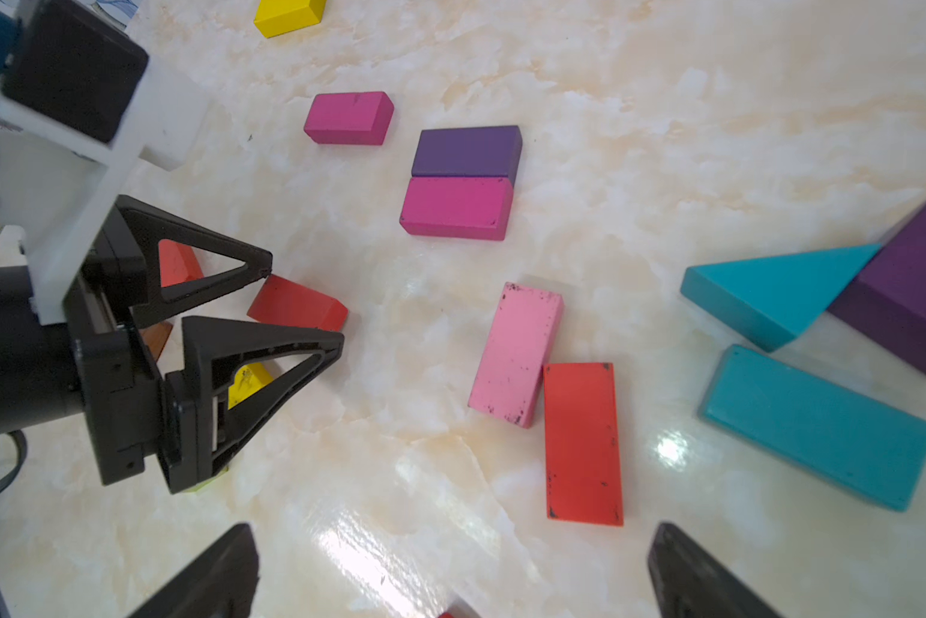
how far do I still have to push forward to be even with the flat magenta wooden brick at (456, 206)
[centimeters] About 16 cm
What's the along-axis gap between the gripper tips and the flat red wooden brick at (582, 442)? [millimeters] About 68 mm
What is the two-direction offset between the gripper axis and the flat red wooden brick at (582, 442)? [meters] Right: 0.05 m, down: 0.03 m
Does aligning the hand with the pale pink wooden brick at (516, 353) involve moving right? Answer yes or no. Yes
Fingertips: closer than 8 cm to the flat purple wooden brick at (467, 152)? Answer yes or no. No
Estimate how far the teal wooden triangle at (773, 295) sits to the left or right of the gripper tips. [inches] Right: 5 in
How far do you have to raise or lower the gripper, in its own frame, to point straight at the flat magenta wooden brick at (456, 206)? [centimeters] Up: 4 cm
